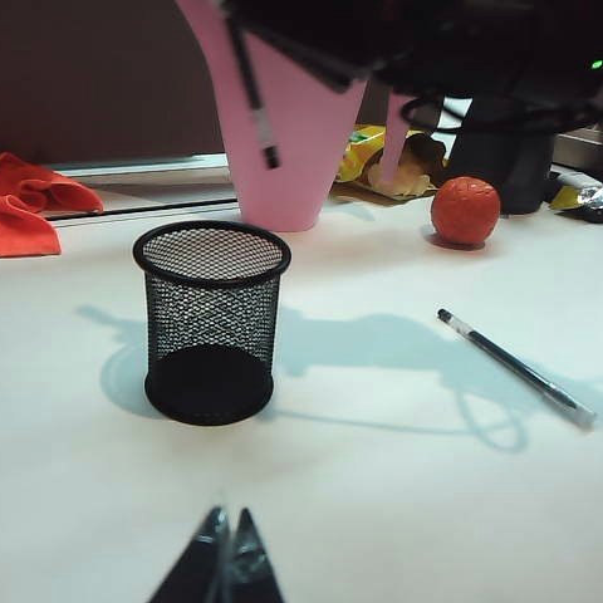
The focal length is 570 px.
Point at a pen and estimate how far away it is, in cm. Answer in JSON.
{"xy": [578, 413], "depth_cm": 38.4}
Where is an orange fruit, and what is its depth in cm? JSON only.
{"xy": [466, 204], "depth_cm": 59.2}
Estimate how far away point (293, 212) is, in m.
0.61
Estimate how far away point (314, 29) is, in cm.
28.7
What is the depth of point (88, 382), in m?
0.37
